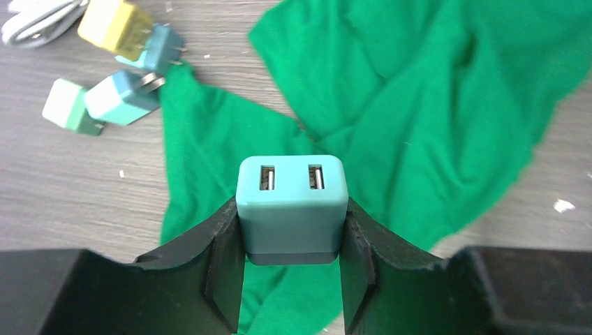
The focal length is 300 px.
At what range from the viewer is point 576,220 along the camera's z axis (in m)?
0.209

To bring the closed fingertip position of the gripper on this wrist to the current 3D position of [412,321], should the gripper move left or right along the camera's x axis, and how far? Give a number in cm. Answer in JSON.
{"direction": "right", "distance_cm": 2.5}

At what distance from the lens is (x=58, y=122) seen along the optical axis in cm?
27.3

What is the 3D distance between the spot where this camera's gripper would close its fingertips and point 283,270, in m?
0.099

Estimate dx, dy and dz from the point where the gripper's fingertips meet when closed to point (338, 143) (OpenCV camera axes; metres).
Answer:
(0.036, -0.038, 0.085)

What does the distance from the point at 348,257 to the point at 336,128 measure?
0.478 feet

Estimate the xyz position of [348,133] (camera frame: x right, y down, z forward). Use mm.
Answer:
(41, -28, 232)

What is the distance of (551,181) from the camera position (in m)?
0.214

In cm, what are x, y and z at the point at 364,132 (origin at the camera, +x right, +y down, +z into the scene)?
(5.1, -2.8, 22.5)

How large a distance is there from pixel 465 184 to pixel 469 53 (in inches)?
3.49

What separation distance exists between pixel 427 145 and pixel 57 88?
322 mm

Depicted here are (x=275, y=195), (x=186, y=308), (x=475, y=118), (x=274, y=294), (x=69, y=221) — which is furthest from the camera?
(x=69, y=221)

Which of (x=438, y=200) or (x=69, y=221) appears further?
(x=69, y=221)

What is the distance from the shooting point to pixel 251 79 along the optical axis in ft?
0.868

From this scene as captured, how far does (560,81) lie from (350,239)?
18.1 centimetres

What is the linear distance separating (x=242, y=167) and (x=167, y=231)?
7.16 inches

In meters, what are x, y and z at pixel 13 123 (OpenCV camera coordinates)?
(-0.299, -0.049, 0.317)

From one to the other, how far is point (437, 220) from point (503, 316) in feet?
0.636

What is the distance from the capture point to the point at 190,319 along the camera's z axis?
0.230ft

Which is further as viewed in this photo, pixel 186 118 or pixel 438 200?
pixel 186 118

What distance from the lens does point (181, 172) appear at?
0.267 meters

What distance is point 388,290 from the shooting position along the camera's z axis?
0.065 meters

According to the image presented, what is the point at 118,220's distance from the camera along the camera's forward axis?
28.4 cm

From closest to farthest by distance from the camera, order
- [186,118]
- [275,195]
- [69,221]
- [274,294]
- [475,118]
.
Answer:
[275,195]
[475,118]
[274,294]
[186,118]
[69,221]

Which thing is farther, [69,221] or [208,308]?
[69,221]

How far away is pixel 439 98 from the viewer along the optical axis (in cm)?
19.9

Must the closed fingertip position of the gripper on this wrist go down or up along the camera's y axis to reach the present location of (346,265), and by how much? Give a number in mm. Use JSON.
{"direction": "down", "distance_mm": 20}
